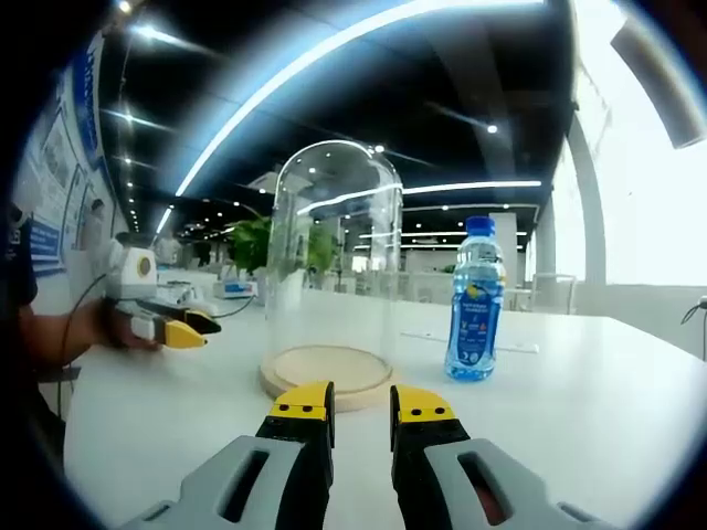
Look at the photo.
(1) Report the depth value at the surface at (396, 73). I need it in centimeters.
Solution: 169.0
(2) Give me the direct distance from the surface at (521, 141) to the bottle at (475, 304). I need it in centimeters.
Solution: 334.2
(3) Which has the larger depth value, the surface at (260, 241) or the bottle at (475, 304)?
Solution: surface at (260, 241)
